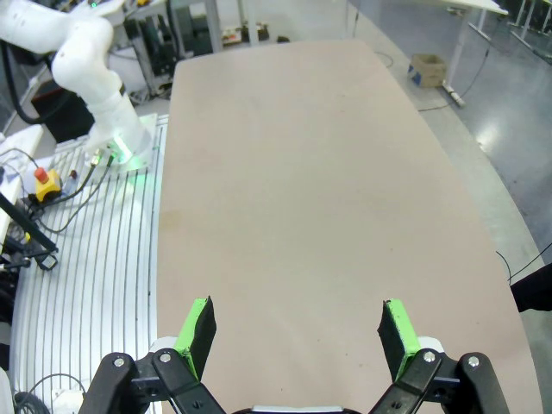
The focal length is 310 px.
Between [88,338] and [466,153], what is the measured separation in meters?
2.137

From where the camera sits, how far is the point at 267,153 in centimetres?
61.7

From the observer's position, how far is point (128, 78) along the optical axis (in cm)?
220.5

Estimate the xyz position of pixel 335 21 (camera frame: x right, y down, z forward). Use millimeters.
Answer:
(657, -2152, 2905)

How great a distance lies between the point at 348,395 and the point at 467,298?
0.795ft

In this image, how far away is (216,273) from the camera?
484 mm

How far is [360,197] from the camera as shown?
1.788 feet

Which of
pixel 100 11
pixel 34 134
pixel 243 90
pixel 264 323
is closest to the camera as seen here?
pixel 264 323

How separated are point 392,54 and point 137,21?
2209 mm

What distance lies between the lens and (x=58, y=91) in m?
1.674

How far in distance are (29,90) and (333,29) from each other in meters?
4.362

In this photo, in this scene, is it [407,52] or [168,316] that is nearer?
[168,316]

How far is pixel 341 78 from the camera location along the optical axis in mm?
750

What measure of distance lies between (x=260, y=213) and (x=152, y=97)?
2268 mm

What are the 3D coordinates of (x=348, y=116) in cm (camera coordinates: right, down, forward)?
(16.3, -23.0, 66.6)

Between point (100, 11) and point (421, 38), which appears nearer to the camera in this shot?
point (100, 11)

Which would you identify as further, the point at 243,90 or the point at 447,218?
the point at 243,90

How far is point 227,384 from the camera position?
0.390 m

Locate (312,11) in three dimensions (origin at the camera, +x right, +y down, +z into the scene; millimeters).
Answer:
(432, -2439, 3101)

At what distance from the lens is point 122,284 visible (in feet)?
2.069

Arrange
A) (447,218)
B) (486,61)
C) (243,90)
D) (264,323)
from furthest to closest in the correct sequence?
(486,61) > (243,90) > (447,218) > (264,323)

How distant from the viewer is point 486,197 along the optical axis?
5.062ft

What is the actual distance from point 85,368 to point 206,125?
2.003ft
